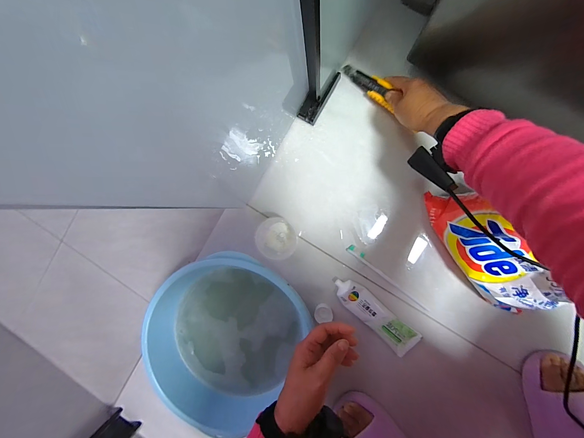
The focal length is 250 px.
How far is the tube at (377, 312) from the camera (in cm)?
45.4
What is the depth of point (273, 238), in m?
0.433
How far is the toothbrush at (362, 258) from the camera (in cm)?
45.8
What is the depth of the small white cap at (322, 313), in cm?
47.0
